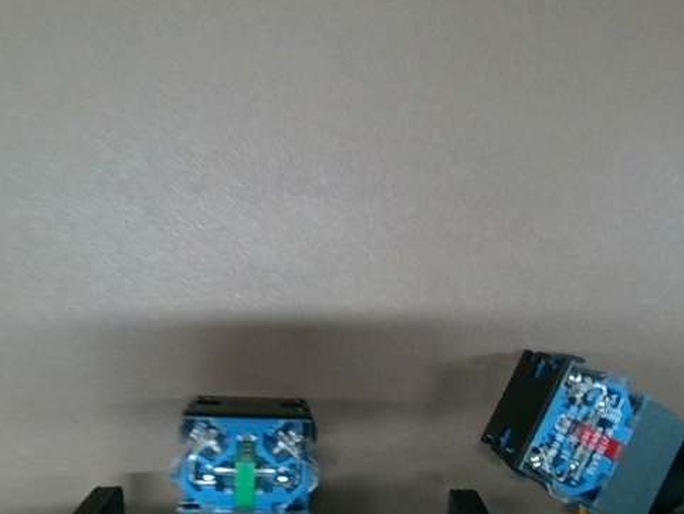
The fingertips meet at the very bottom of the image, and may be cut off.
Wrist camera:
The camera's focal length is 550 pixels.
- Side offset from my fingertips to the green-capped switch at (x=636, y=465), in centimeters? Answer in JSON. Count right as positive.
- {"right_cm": 9.3}
